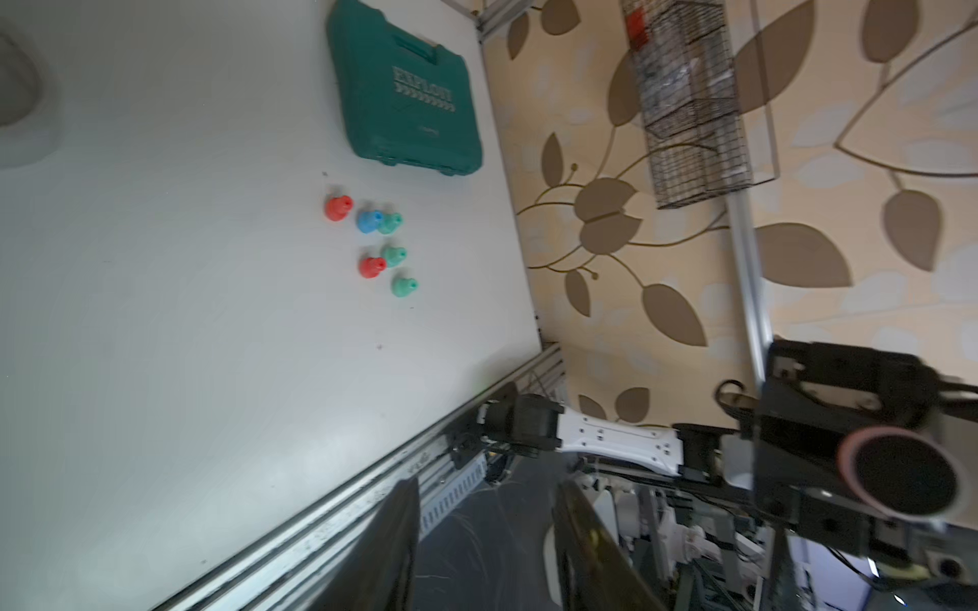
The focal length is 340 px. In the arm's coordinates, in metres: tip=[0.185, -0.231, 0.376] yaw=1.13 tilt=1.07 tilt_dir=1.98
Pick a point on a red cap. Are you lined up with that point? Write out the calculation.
Red cap: at (341, 204)
Spot straight below the gripper: (189, 430)
Gap right in the picture ~ 0.099 m
Gap up in the picture ~ 0.245 m
Picture right, in the arm's axes = (cos(yaw), sin(yaw)) = (cos(1.13), sin(1.13)) = (0.427, 0.904)
Picture up, in the arm's axes = (-sin(yaw), cos(yaw)) = (-0.904, 0.427)
Move = gap right * picture right + gap up * picture up = 0.099 * (0.427, 0.904) + 0.245 * (-0.904, 0.427) = (-0.179, 0.194) m
Target = tip + move = (0.185, -0.231) + (-0.179, 0.194) = (0.006, -0.037) m
Length of the move = sqrt((-0.179)**2 + 0.194**2) = 0.264 m
Lined up (within 0.02 m)? 0.264 >= 0.02, so no
